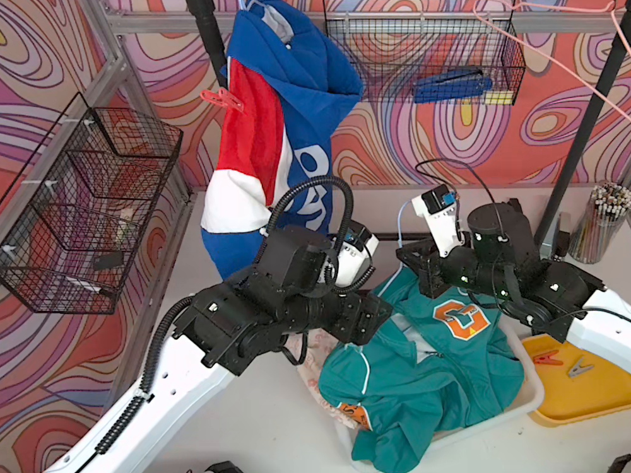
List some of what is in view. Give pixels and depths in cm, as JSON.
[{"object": "red clothespin on pink jacket", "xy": [546, 359], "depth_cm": 91.6}, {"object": "blue object in back basket", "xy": [460, 82], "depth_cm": 92.1}, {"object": "cup of pencils", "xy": [609, 204], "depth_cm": 94.7}, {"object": "red clothespin on blue jacket", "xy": [223, 99], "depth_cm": 54.3}]
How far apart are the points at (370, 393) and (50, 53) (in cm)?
76.8
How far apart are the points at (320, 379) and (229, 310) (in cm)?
22.8
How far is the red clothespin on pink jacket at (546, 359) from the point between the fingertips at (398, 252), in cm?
41.9
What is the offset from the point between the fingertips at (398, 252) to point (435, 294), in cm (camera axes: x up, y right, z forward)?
-5.4, 4.9, -8.0
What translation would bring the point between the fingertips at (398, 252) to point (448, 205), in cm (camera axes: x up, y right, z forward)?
6.8, 6.5, -10.0
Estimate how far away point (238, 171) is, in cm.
54.8
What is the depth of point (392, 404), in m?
0.73
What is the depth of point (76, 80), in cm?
84.3
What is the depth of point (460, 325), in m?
0.76
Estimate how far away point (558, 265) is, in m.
0.55
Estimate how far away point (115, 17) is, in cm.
88.4
